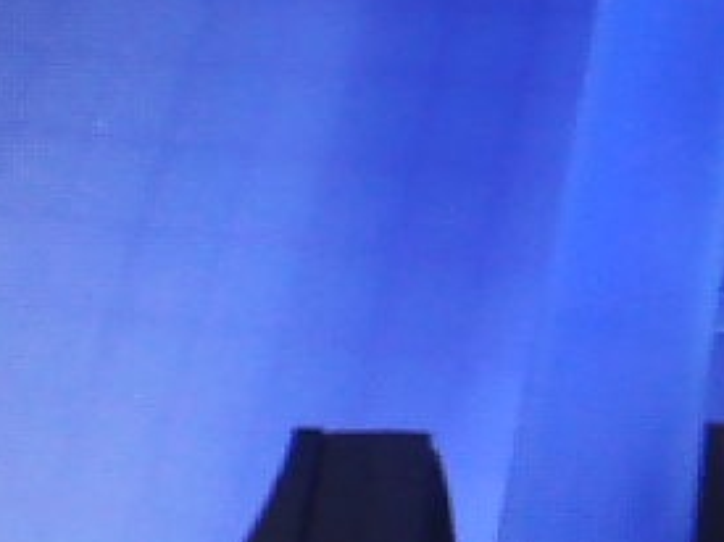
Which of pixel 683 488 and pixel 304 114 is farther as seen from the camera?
pixel 304 114

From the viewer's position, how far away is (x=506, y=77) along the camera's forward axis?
0.994 ft

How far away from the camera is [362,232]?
0.294m

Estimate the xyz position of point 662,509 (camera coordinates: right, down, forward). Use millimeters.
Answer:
(23, 18, 100)

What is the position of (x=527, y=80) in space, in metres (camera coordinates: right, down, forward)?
(0.039, -0.045, 0.303)

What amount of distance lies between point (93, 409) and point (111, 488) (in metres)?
0.018

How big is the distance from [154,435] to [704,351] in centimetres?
19.1

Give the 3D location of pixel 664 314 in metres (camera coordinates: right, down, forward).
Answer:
(0.027, 0.004, 0.117)

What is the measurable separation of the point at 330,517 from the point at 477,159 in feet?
0.681

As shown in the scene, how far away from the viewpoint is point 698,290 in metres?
0.118

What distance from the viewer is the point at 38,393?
298 mm

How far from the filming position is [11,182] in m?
0.321

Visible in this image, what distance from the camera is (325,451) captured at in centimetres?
10.6

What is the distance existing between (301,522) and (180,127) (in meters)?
0.225

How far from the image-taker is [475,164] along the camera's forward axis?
0.299 m

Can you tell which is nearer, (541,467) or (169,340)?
(541,467)

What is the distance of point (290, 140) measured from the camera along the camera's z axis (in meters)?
0.305

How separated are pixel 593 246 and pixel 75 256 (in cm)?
20.3

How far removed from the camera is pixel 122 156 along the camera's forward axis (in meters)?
0.314

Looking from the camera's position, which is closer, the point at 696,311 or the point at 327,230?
the point at 696,311

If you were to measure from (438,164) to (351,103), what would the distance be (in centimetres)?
2.6
